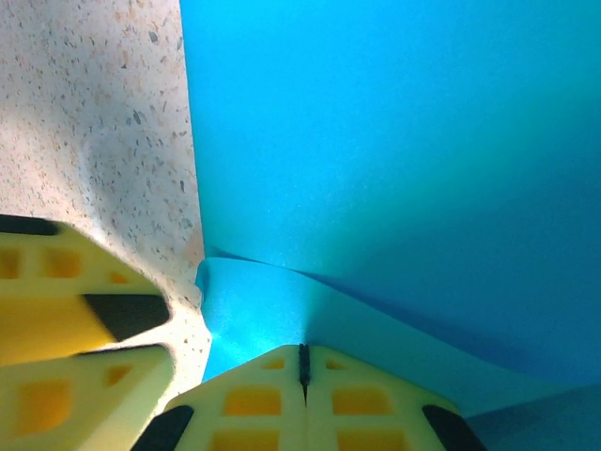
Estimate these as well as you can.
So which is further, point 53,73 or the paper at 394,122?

point 53,73

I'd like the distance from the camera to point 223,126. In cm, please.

9.2 cm

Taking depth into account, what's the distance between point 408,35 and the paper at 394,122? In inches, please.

0.5 in

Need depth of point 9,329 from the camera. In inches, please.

3.7 in

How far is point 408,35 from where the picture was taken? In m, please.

0.059 m

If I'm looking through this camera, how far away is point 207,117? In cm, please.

9.6 cm

